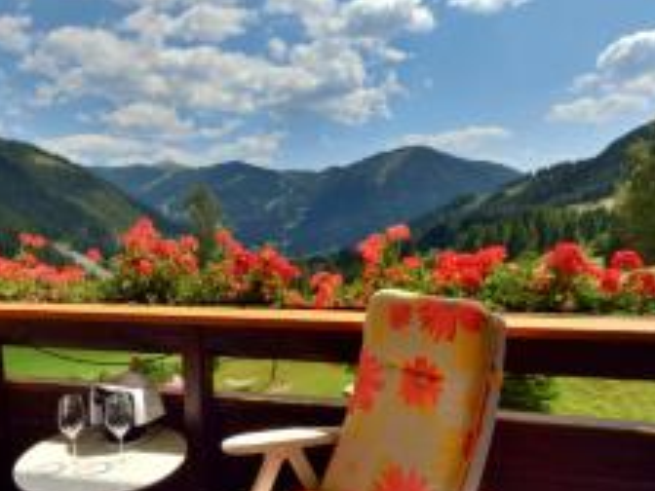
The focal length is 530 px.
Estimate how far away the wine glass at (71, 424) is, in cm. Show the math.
Endpoints: (71, 392), (71, 456)
Real size ≈ 24.0 cm
Apparent size = 456 - 392 = 64 px
Distance from the camera = focal length · real size / apparent size = 530 · 24.0 / 64 = 198.8 cm
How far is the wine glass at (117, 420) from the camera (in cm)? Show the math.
Endpoints: (119, 392), (119, 449)
Real size ≈ 21.1 cm
Apparent size = 449 - 392 = 57 px
Distance from the camera = focal length · real size / apparent size = 530 · 21.1 / 57 = 196.2 cm
